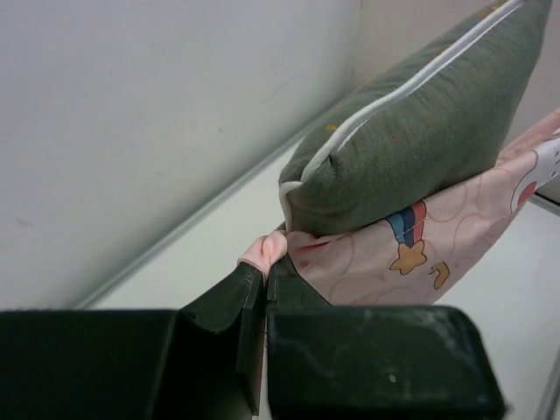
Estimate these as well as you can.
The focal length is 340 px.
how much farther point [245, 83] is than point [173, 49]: 162 mm.
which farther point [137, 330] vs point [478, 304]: Point [478, 304].
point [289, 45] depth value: 735 mm.
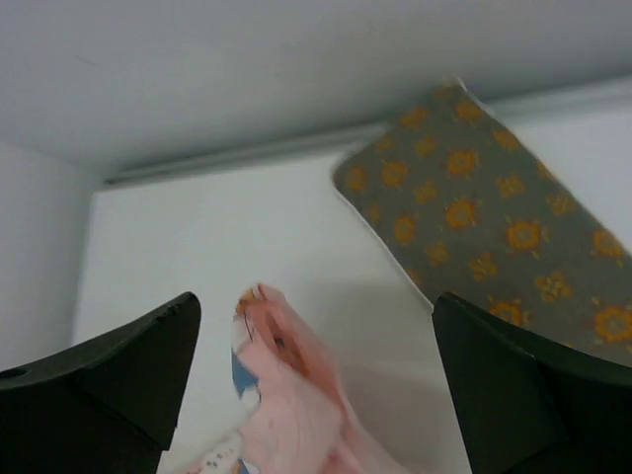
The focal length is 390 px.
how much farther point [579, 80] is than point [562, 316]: 97 mm.
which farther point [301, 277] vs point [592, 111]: Point [301, 277].
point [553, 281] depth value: 289 mm.
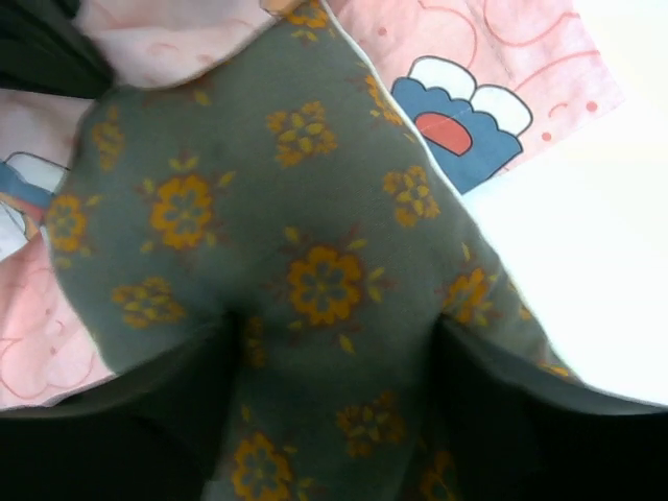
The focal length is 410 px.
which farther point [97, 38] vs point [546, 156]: Point [546, 156].
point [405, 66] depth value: 181 mm.
